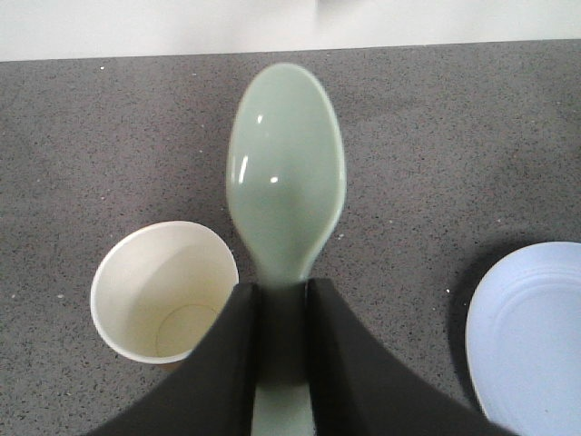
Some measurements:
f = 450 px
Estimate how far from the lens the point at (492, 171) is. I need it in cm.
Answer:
48.8 centimetres.
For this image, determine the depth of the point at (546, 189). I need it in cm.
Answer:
47.6 centimetres.
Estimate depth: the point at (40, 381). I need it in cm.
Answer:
36.8 centimetres.
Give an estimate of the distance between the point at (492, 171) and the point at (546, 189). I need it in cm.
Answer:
5.5 centimetres.
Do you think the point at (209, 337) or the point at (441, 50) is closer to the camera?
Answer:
The point at (209, 337).
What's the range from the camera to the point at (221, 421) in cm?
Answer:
6.1 centimetres.
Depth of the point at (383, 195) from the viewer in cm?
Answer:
47.0 centimetres.
